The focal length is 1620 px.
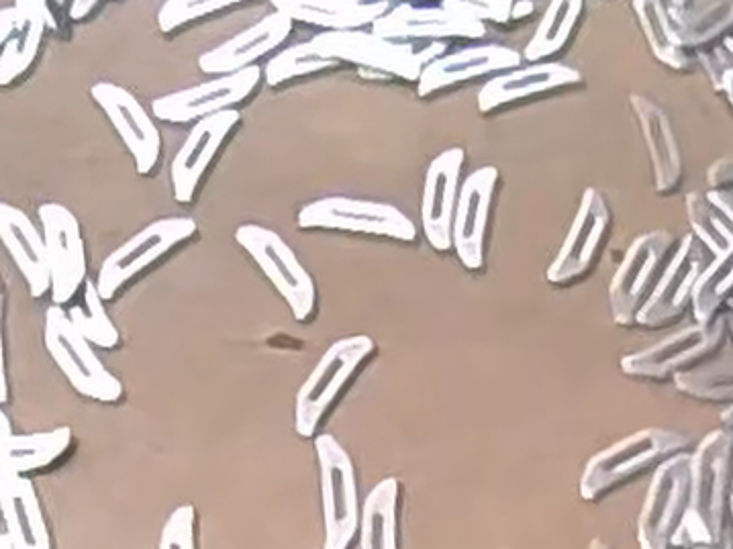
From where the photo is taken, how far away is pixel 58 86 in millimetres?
515

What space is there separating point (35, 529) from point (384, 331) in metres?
0.116

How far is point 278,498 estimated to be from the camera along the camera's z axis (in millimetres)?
449

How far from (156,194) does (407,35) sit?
0.322 feet

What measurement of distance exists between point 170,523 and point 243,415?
3.9 cm

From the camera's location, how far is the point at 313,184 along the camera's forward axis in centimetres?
50.0

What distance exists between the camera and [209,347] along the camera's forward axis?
0.472m

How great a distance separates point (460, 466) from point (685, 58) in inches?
6.42

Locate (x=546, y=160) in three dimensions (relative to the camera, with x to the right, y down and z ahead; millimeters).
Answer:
(55, -35, 508)

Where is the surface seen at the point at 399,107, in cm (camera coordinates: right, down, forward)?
(1.0, -5.2, 51.5)

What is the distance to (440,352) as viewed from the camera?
472 millimetres

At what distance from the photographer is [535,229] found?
49.4cm

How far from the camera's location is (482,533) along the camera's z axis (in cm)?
44.5

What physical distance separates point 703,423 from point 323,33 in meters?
0.174

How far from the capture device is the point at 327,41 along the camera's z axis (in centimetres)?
52.6

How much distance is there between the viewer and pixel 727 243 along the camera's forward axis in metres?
0.493

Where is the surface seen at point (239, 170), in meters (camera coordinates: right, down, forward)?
(-0.039, -0.032, 0.501)

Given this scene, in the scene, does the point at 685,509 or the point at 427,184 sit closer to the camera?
the point at 685,509
